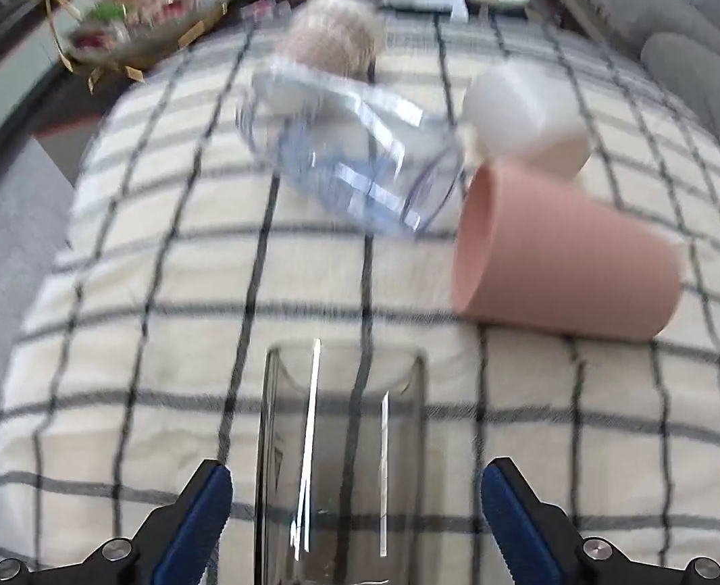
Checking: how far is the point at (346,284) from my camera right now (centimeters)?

21.9 cm

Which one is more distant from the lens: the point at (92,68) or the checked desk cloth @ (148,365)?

The point at (92,68)

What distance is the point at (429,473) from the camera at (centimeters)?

17.0 cm

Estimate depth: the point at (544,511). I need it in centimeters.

7.9 cm

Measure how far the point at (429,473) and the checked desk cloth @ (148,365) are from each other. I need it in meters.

0.154 m

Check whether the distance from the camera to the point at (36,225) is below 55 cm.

No

